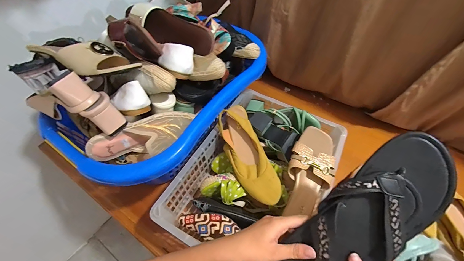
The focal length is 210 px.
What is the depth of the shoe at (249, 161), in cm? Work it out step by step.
Edges: (224, 109), (270, 205)
Physical size across the view ≈ 27.0 cm
Apparent size = √((270 − 224)² + (205 − 109)²) = 106 px
Depth = focal length × physical size / apparent size = 210 × 27.0 / 106 = 53.5 cm
